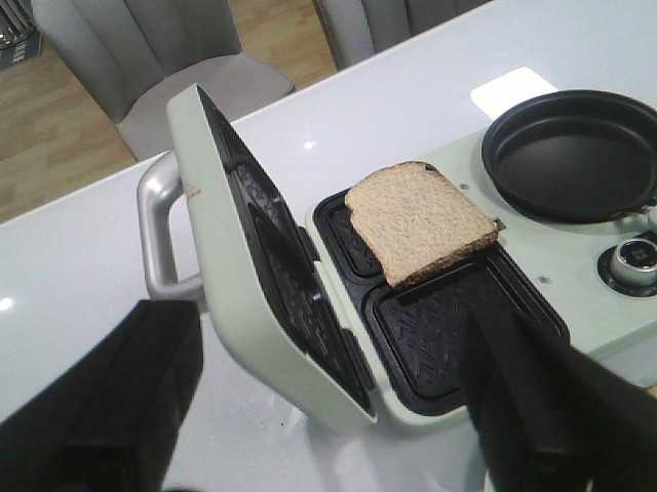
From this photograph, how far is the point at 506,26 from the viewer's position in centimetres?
76.4

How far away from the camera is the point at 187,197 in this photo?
0.300m

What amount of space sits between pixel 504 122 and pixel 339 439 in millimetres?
342

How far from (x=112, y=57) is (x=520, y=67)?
3.765ft

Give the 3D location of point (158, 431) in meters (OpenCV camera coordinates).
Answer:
(-0.026, 0.032, 0.078)

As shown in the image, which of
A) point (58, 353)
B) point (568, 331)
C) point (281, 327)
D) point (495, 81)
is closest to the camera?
point (281, 327)

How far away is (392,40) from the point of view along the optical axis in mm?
1272

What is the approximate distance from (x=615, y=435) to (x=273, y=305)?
183 millimetres

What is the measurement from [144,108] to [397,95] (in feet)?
3.241

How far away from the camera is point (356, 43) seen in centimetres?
119.2

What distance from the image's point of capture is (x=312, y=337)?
27.6 centimetres

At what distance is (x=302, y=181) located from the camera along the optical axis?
64.2 centimetres

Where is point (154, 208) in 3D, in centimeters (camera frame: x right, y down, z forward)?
(-11.4, -1.0, 33.0)

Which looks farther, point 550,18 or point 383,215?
point 550,18

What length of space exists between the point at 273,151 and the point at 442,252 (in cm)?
34.2

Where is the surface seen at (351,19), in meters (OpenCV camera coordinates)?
(0.051, -0.464, 1.154)

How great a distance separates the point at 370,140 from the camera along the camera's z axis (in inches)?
26.10

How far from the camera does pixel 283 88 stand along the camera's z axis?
1.357m

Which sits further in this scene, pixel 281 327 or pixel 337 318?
pixel 337 318

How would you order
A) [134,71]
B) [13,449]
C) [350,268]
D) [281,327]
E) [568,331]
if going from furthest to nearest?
1. [134,71]
2. [350,268]
3. [568,331]
4. [281,327]
5. [13,449]

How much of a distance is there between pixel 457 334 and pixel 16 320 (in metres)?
0.515

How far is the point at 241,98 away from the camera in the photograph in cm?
137.4

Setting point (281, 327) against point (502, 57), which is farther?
point (502, 57)
